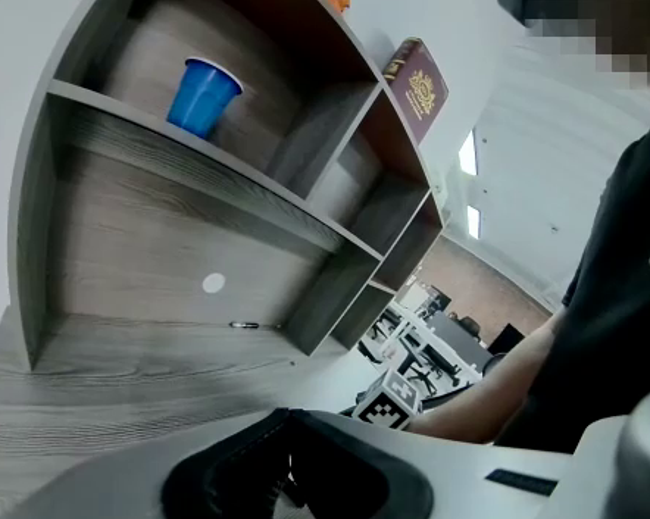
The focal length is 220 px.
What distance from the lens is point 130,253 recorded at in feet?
0.920

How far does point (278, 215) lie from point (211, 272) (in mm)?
180

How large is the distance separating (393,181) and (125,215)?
0.603 metres

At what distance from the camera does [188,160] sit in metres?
0.278

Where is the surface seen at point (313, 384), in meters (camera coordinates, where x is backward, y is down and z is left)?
(-0.491, 0.307, 0.020)

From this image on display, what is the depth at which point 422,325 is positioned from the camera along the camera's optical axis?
8.227ft

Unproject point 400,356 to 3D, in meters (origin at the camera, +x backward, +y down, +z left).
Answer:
(-3.317, 1.510, -1.260)

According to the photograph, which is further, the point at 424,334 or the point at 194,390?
the point at 424,334

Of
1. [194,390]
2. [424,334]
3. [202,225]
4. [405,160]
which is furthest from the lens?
[424,334]

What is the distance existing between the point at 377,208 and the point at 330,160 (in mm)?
328

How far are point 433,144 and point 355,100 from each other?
53.1 centimetres

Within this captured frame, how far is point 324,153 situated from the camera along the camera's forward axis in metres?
0.315

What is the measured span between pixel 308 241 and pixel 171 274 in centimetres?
32.3

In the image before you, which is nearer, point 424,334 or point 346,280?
point 346,280

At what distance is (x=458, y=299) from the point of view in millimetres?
4729

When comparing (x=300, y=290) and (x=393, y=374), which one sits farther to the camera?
(x=300, y=290)

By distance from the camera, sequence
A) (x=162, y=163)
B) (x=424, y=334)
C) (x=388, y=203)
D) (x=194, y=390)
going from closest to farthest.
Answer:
1. (x=162, y=163)
2. (x=194, y=390)
3. (x=388, y=203)
4. (x=424, y=334)

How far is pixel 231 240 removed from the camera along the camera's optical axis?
41.0cm

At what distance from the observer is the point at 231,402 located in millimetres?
305

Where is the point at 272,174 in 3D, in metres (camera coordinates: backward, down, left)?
(-0.374, -0.150, 0.086)

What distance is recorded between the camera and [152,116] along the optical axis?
5.81 inches

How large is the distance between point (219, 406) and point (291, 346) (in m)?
0.322

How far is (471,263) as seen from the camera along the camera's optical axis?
4.772m
